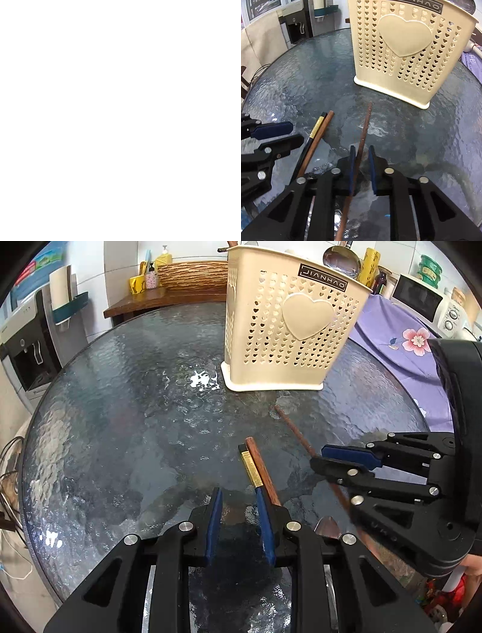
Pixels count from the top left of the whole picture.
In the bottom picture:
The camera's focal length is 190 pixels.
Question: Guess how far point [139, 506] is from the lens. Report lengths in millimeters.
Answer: 124 millimeters

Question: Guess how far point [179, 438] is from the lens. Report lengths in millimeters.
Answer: 163 millimeters

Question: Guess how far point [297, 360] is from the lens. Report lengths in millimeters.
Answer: 181 millimeters

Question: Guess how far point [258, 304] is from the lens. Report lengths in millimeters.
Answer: 121 millimeters

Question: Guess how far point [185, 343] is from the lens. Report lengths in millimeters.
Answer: 265 millimeters

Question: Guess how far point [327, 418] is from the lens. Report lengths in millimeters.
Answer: 203 millimeters

